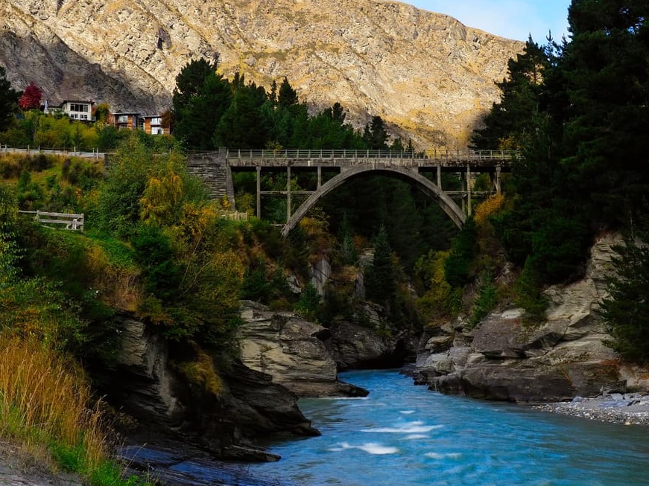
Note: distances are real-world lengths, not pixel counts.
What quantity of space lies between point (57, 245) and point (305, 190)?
1708 inches

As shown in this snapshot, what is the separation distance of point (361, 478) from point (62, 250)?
339 inches

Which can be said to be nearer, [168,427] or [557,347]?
[168,427]

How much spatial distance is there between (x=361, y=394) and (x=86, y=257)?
19.4 m

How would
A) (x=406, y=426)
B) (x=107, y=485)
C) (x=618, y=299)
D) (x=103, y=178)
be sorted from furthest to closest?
1. (x=103, y=178)
2. (x=618, y=299)
3. (x=406, y=426)
4. (x=107, y=485)

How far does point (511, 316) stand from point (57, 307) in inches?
1003

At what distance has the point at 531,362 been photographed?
31853 millimetres

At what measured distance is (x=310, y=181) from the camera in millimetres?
70710

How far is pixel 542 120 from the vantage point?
4104cm

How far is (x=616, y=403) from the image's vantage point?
86.9ft

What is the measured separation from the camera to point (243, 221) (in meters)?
50.8

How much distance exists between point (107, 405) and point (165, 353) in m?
3.52

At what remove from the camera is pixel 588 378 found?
2954cm

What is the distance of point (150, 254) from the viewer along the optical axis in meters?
19.5

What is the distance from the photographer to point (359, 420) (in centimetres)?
2580

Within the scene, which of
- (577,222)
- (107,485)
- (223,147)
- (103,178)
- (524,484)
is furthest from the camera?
(223,147)

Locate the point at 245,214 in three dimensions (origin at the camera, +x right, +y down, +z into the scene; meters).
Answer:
(-5.39, -1.94, 53.52)

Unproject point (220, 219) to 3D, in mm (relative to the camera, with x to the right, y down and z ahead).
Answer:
(-4196, -974, 31821)

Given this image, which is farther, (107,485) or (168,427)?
(168,427)

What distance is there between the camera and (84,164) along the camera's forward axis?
58.5 m

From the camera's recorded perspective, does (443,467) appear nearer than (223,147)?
Yes

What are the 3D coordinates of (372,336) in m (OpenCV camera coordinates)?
(3.51, 6.89, 57.69)

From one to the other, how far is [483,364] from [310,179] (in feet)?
130
